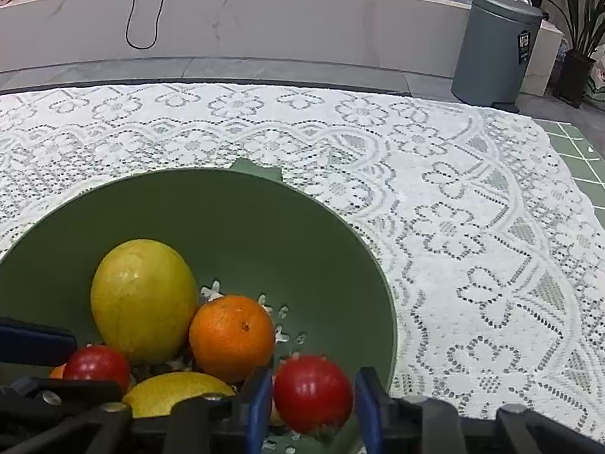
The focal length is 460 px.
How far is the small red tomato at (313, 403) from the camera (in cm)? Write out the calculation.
True size ≈ 2.4 cm
Edge pixels: (313, 355), (313, 431)
Apparent size = 431 − 355 = 76 px
Depth = focal length × true size / apparent size = 460 × 2.4 / 76 = 14.5 cm
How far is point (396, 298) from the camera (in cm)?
30.3
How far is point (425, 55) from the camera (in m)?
1.534
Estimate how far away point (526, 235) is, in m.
0.360
